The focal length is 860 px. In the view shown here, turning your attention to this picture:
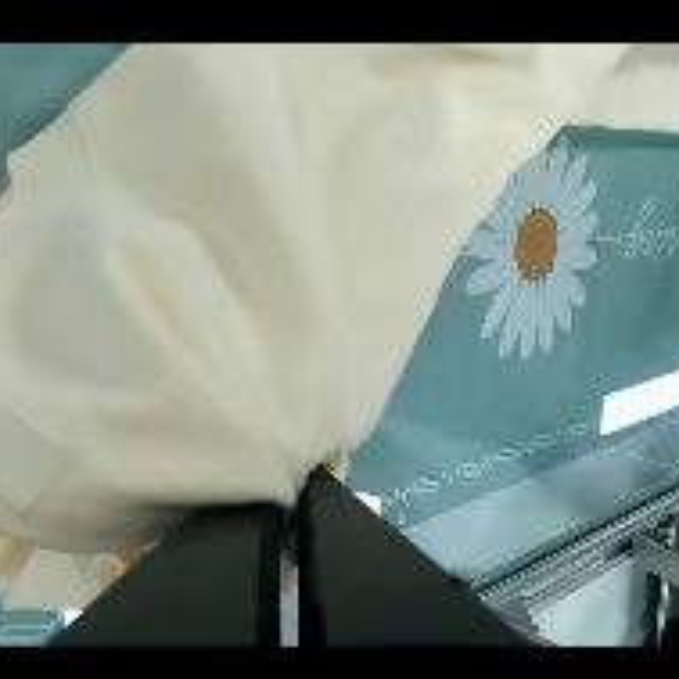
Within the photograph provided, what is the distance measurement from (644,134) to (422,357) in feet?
0.729

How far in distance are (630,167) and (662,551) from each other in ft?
0.805

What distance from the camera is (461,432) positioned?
442 mm

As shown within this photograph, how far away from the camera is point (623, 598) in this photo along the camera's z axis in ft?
1.918

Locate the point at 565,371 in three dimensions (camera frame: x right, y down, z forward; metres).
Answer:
(0.130, 0.019, 0.503)

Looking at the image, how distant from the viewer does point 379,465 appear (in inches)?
15.81

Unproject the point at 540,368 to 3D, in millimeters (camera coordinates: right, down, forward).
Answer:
(111, 16, 484)

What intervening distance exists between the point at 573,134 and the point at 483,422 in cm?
16.3

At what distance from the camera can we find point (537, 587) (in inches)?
19.62

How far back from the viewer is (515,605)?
478mm

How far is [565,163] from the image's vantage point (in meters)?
0.473

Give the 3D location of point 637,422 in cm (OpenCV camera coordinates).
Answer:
(19.4, 5.4, 57.1)

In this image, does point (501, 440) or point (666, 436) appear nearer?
point (501, 440)

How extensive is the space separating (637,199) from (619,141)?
0.042m

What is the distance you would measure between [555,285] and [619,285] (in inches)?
2.75

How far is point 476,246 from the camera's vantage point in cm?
43.0

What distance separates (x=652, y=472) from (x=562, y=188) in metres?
0.230

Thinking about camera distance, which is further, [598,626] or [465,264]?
[598,626]

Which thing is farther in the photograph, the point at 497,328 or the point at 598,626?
the point at 598,626

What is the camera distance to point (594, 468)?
0.541m

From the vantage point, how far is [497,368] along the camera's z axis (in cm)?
45.6
